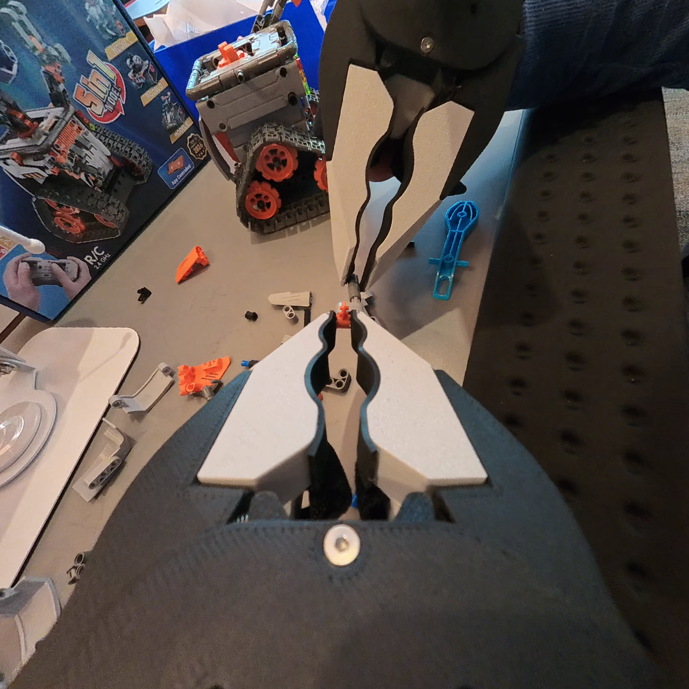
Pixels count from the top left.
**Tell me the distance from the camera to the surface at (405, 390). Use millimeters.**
Estimated at 87 mm.

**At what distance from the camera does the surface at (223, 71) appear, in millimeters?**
The camera is 229 mm from the surface at (223, 71).

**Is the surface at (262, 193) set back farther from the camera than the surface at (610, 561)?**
yes

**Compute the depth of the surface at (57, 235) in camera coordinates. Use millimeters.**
Estimated at 312 mm.

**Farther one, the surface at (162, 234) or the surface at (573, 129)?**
The surface at (162, 234), by depth.

